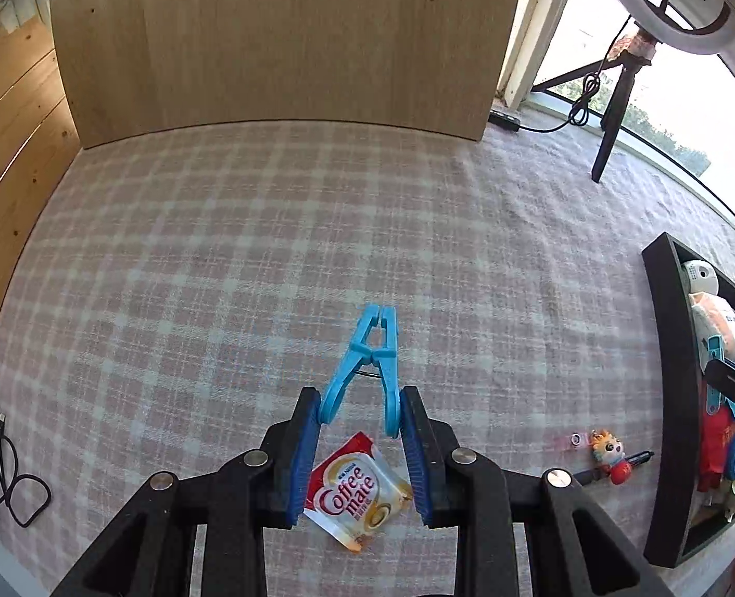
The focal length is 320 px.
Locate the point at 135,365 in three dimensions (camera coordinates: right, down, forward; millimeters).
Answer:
(-151, 42, 165)

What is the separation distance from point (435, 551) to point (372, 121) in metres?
0.365

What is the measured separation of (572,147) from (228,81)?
392mm

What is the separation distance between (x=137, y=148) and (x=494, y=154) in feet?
1.190

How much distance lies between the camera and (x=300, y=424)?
0.299ft

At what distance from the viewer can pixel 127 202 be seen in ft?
0.708

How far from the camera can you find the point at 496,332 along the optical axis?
19.5 cm

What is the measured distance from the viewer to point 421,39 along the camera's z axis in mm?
219

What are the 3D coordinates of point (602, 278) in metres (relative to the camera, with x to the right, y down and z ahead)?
(0.204, -0.019, 0.224)

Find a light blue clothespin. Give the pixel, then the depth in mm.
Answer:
[367,357], 118 mm

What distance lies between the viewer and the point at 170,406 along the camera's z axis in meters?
0.159

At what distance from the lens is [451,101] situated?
0.271 meters

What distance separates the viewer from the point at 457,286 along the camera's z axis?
0.206 m

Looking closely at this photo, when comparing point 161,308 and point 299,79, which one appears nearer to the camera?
point 161,308

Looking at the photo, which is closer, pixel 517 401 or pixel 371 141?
pixel 517 401

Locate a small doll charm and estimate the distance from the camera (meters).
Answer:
(610, 454), 0.148 meters

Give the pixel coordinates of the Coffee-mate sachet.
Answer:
(360, 491)

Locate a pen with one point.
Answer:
(639,457)

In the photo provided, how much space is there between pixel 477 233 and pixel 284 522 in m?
0.218

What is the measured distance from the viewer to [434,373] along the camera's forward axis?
0.596 feet

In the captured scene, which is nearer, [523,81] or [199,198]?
[199,198]
